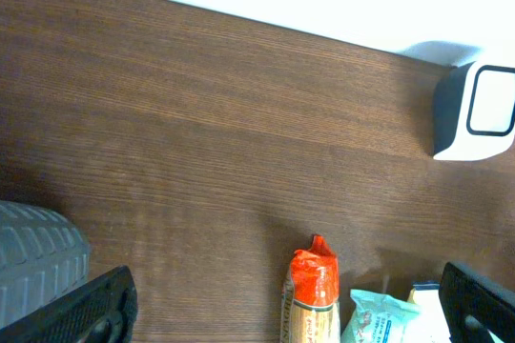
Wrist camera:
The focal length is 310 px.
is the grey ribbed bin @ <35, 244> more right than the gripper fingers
no
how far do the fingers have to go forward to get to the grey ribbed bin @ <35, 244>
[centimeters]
11.2
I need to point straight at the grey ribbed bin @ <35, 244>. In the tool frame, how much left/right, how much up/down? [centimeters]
19.2 to the left; 7.9 down
